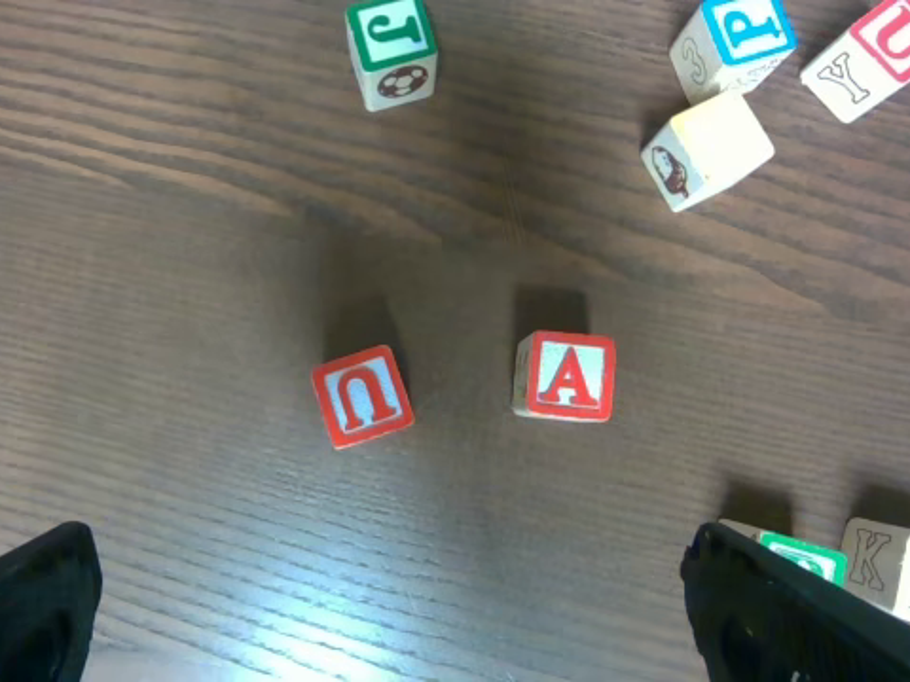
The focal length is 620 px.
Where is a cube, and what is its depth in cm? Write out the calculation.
Pixel: (711, 144)
Edge pixels: (685, 113), (727, 187)
Size in the image = √((727 - 685)² + (187 - 113)²) = 85 px
Real size ≈ 3.2 cm
Depth = focal length × real size / size in the image = 620 × 3.2 / 85 = 23.3 cm
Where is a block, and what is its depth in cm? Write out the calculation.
Pixel: (391, 38)
Edge pixels: (353, 61), (434, 41)
Size in the image = √((434 - 353)² + (61 - 41)²) = 83 px
Real size ≈ 3.2 cm
Depth = focal length × real size / size in the image = 620 × 3.2 / 83 = 23.9 cm
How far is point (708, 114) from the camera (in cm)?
22.9
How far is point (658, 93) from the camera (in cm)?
26.3
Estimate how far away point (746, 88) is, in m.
0.256
